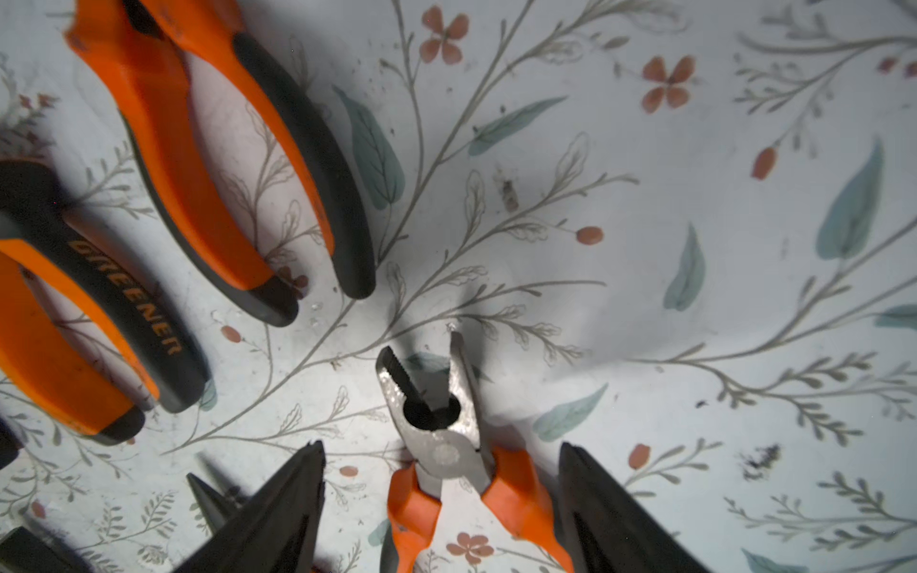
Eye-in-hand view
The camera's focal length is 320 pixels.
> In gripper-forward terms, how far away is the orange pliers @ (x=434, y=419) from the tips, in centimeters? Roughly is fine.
2
